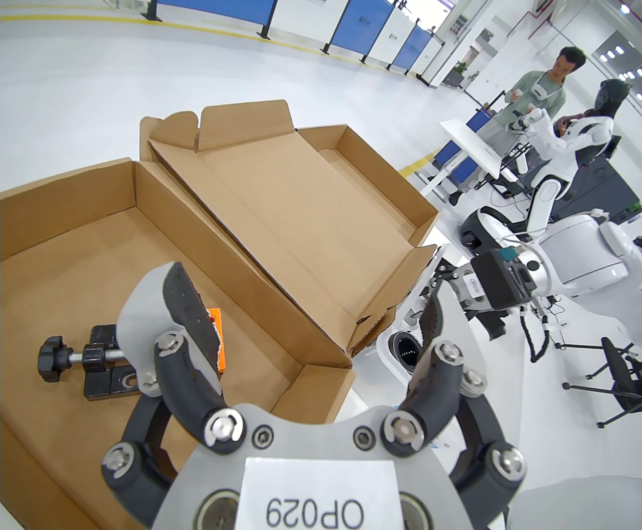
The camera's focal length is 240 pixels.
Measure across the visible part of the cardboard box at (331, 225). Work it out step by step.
Physical size ≈ 34.6 cm
Edges: (209, 107), (404, 295)
Apparent size = √((404 − 209)² + (295 − 107)²) = 271 px
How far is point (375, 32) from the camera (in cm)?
406.3
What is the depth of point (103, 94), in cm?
129.9
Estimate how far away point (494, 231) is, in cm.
215.7
